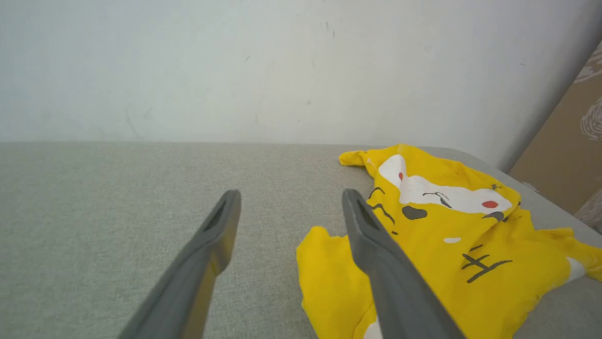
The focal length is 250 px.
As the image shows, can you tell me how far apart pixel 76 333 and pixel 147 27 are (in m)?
0.47

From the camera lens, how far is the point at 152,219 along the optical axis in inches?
9.88

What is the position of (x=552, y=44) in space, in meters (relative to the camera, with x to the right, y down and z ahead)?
(0.788, -0.392, 0.736)

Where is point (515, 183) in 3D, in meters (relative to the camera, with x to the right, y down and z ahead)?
(0.430, 0.028, 0.495)

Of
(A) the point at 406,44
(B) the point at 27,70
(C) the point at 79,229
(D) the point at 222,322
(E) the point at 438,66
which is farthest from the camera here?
(E) the point at 438,66

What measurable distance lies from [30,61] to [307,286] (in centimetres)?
59.1

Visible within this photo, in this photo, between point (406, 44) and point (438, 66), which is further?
point (438, 66)

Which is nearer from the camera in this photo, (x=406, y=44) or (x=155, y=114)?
(x=155, y=114)

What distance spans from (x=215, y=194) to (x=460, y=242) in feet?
0.92

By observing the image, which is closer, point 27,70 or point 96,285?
point 96,285

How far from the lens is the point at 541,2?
641 millimetres

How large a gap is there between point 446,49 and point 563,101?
1.773 ft

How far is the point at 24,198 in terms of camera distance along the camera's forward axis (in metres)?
0.25

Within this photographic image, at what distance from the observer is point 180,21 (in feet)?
1.45

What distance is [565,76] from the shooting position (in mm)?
839

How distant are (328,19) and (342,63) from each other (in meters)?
0.10

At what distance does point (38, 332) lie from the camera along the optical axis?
15.8 cm

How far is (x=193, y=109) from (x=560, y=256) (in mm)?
629

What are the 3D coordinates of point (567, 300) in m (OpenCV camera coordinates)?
(0.298, 0.147, 0.269)

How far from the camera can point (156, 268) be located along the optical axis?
0.21 metres

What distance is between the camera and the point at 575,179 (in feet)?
2.57

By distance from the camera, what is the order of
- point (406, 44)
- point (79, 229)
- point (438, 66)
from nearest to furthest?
point (79, 229) < point (406, 44) < point (438, 66)

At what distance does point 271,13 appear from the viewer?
0.48 m
